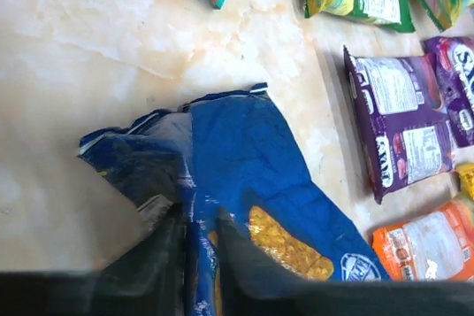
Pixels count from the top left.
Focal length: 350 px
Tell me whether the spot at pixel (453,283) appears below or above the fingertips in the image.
below
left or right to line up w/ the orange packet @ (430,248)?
right
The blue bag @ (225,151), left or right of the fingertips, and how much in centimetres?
right 1.4 centimetres
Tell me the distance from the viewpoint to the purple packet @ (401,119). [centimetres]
31.3 centimetres
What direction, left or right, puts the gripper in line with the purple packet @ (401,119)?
right
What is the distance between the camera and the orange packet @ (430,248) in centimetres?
30.9 centimetres
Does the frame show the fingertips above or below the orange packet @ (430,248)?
above
